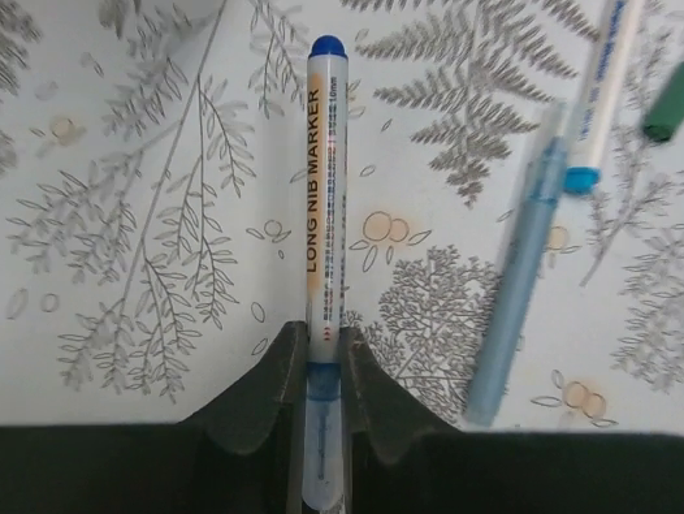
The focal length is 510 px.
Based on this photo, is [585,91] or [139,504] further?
[585,91]

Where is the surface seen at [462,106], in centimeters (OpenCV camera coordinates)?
(4.4, -5.6, 19.1)

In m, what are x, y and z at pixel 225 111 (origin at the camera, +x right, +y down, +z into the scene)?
(-0.042, -0.052, 0.184)

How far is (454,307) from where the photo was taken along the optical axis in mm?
186

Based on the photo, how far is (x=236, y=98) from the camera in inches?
7.27

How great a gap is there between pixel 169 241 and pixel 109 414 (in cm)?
6.4

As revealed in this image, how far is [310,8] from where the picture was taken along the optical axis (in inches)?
7.45

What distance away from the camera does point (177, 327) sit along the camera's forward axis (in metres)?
0.18

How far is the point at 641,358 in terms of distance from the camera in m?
0.19

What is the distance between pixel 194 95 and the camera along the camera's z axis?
0.18 meters

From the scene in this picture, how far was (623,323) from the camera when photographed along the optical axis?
0.625 feet

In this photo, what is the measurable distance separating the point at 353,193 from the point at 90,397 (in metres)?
0.12

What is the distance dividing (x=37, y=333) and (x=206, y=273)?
6.2cm

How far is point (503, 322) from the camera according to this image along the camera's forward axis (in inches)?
7.01

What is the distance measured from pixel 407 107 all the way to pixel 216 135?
0.07 m

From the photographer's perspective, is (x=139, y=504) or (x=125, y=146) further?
(x=125, y=146)

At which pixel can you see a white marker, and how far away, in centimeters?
(324, 193), 13.4 centimeters

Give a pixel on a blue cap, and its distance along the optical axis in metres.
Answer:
(529, 264), 0.180 metres
